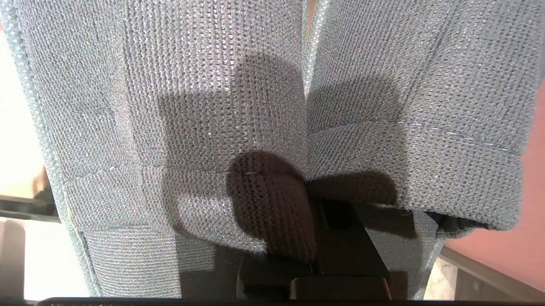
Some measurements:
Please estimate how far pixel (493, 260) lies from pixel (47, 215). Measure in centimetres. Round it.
roughly 63 cm
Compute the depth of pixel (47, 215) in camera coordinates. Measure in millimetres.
roughly 315 mm
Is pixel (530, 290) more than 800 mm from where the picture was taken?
no
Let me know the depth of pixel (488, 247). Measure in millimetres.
roughly 451 mm
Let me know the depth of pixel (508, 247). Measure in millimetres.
roughly 417 mm
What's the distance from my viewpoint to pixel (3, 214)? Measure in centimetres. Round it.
roughly 30 cm
